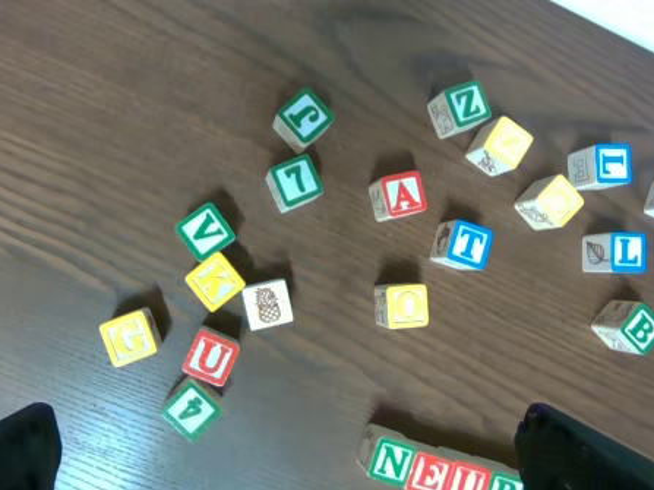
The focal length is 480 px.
[request] How far must the fingertips go to be at the yellow cube at (129, 331)? Give it in millimetres. No need to be exact.
[reply] 240 millimetres
[request] What planar move lines the claw up with the yellow-topped cube at (504, 139), no forward motion? Give it in millimetres. No need to be exact.
[reply] right 162 millimetres, up 1 millimetre
[request] How far across, left or right, is the yellow-faced cube at (214, 280) from the jaws? Give it in millimetres. No need to be exact.
[reply] left 47 millimetres
[request] How deep is the yellow-topped cube at (504, 139) relative to the fingertips, in the gripper's pointing direction? Give it in millimetres. No need to be exact.
[reply] 285 millimetres
[request] fingertips to the yellow-faced cube at (214, 280), forward component along the gripper's axis only? Give it in millimetres. No need to be exact.
[reply] 213 millimetres
